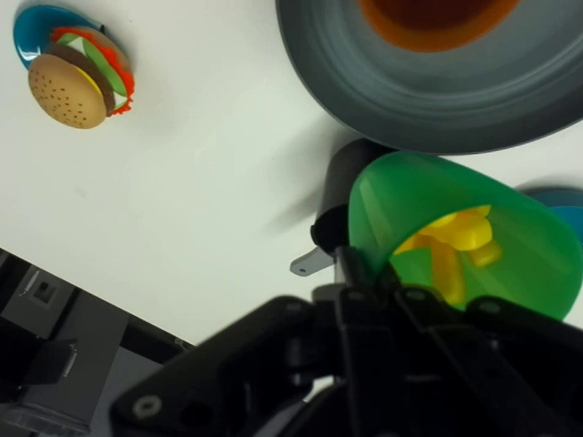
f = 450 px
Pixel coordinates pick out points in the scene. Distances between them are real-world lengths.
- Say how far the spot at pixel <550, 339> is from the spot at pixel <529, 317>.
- 0.4 inches
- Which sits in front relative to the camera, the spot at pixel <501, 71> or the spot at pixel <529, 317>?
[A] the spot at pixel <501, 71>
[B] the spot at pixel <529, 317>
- [B]
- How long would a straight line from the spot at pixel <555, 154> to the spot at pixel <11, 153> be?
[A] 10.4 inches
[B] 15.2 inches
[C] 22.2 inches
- [C]
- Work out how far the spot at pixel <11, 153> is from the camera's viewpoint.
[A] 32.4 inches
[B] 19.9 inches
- [B]
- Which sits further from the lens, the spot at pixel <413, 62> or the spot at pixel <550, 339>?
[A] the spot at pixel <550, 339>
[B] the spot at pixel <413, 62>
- [B]
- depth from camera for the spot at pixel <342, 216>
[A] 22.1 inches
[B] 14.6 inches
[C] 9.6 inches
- [B]
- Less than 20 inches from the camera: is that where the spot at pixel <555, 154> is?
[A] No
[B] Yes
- [B]
